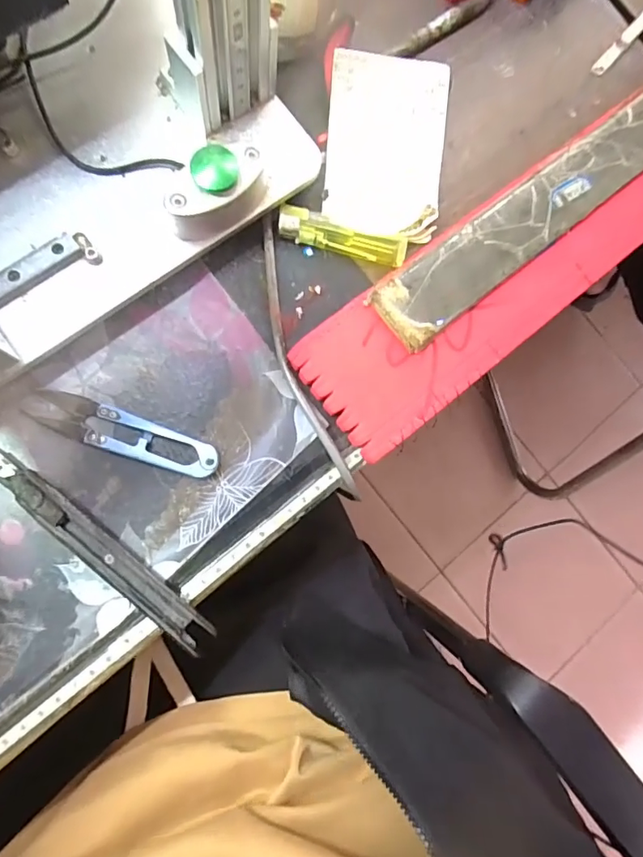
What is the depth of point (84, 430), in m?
0.263
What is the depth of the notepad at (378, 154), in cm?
29.3
